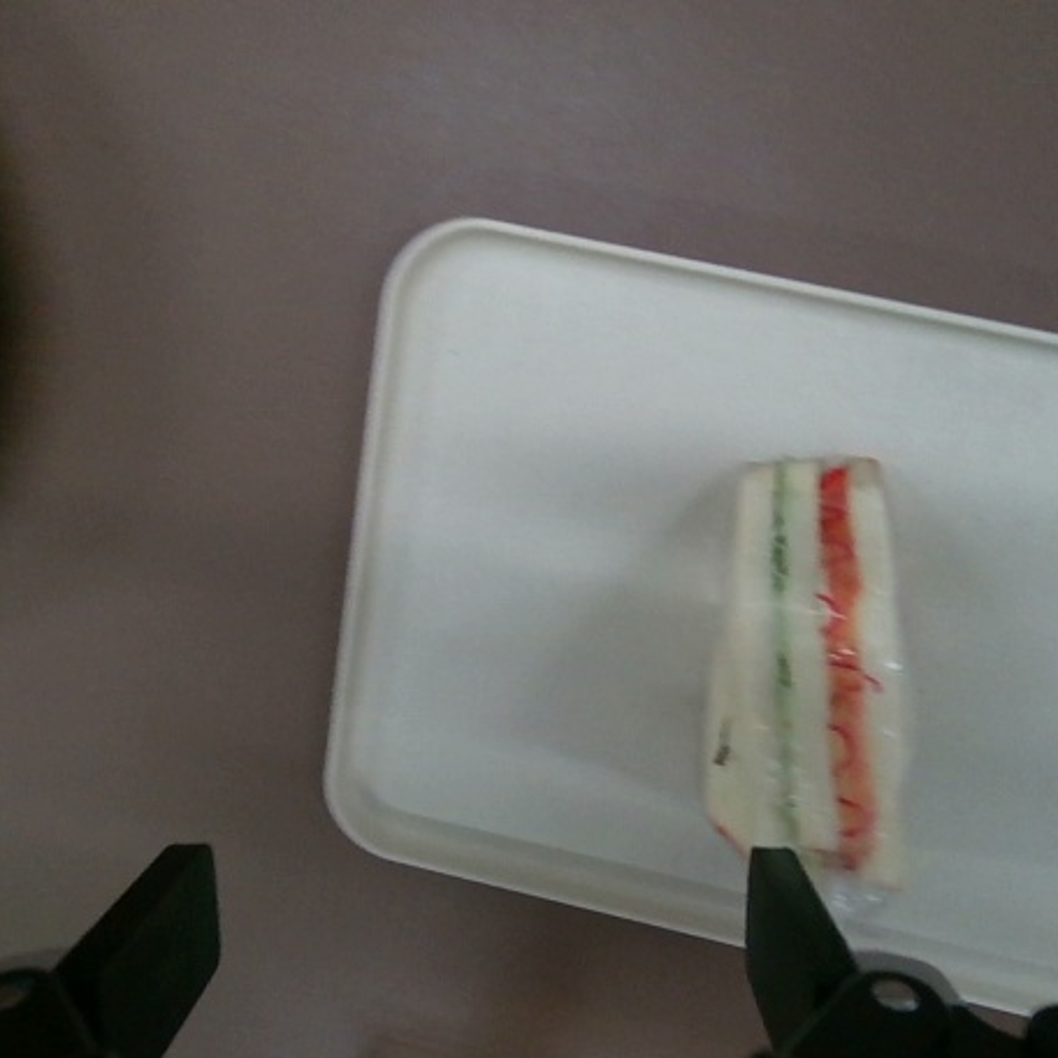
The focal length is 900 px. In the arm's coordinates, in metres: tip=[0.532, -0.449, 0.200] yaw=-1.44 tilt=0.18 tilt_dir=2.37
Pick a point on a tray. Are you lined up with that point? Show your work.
Tray: at (551, 462)
Where the gripper would land: (592, 566)
Offset right in the picture: about -0.016 m
Offset up in the picture: about 0.040 m
Picture right, in the arm's axes = (cos(yaw), sin(yaw)) = (cos(-1.44), sin(-1.44)) = (0.130, -0.991)
Picture up, in the arm's axes = (-sin(yaw), cos(yaw)) = (0.991, 0.130)
Move = offset right * picture right + offset up * picture up = -0.016 * (0.130, -0.991) + 0.040 * (0.991, 0.130) = (0.038, 0.021) m
Goal = tip + move = (0.532, -0.449) + (0.038, 0.021) = (0.570, -0.428) m
Distance to move = sqrt(0.038^2 + 0.021^2) = 0.043 m
Lined up (within 0.02 m)? 0.043 >= 0.02, so no
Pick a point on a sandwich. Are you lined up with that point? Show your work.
Sandwich: at (808, 674)
Where the gripper would land: (592, 566)
Offset right in the picture: about 0.074 m
Offset up in the picture: about -0.015 m
Picture right, in the arm's axes = (cos(yaw), sin(yaw)) = (cos(-1.44), sin(-1.44)) = (0.130, -0.991)
Picture up, in the arm's axes = (-sin(yaw), cos(yaw)) = (0.991, 0.130)
Move = offset right * picture right + offset up * picture up = 0.074 * (0.130, -0.991) + (-0.015) * (0.991, 0.130) = (-0.005, -0.075) m
Goal = tip + move = (0.532, -0.449) + (-0.005, -0.075) = (0.527, -0.524) m
Distance to move = sqrt((-0.005)^2 + (-0.075)^2) = 0.075 m
Lined up (within 0.02 m)? 0.075 >= 0.02, so no
